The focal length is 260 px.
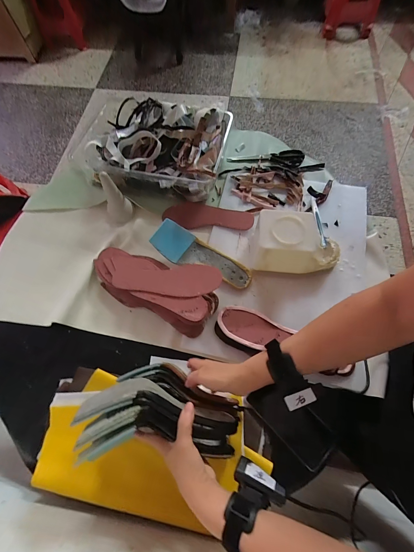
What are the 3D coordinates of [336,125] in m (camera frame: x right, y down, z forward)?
(0.915, -1.062, 1.806)

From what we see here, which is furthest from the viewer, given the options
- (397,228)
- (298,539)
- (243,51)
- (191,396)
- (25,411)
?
(243,51)

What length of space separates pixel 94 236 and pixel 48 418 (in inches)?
16.21

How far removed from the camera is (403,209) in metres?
1.497

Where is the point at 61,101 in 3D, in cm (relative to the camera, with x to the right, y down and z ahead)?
(-108.4, -130.1, 191.3)

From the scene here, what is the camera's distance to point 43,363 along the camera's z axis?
0.541 m

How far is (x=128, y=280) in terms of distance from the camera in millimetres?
561

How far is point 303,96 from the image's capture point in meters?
2.228

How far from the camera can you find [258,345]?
1.657ft

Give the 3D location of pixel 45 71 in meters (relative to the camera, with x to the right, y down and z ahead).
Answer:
(-1.306, -1.650, 2.074)

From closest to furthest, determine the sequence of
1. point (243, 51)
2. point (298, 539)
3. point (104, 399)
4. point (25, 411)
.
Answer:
point (298, 539), point (104, 399), point (25, 411), point (243, 51)

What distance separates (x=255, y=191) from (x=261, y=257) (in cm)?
23.1

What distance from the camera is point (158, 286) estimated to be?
549 mm

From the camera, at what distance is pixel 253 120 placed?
6.213 feet

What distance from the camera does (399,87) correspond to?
1.854m

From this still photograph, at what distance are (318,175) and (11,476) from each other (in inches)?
39.89

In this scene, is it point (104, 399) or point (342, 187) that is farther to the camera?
point (342, 187)

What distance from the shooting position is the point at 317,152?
5.732 feet

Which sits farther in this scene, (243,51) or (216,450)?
(243,51)

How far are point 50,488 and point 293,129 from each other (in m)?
2.239

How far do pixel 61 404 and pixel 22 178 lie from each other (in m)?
1.723

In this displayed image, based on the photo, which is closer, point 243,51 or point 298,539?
point 298,539

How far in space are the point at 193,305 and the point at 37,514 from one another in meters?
0.419
